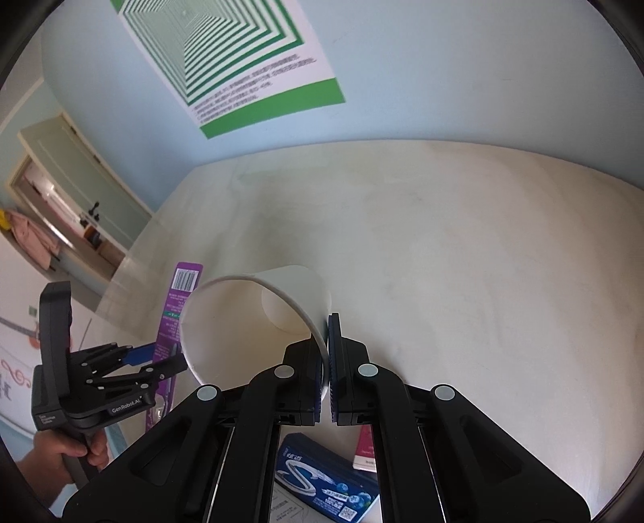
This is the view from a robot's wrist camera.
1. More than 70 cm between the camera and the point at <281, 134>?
No.
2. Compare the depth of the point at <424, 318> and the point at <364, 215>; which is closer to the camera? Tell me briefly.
It looks like the point at <424, 318> is nearer.
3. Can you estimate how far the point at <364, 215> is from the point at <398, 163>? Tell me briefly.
About 10.6 cm apart.
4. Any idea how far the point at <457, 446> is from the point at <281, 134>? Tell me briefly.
About 54.4 cm, straight-line.
